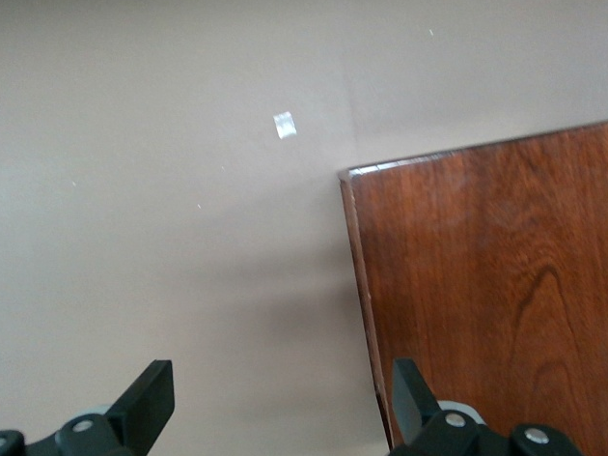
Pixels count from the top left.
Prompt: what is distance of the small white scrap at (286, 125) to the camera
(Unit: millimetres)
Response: Its depth is about 516 mm.

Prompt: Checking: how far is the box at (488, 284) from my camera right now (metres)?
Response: Its depth is about 0.324 m.

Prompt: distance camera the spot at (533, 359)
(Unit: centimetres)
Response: 33.3 cm.

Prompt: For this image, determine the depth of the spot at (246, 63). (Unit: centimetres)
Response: The spot at (246, 63) sits about 50.7 cm away.

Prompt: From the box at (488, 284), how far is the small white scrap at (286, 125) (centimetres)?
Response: Approximately 32.9 cm.

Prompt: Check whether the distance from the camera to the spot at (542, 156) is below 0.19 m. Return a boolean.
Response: false

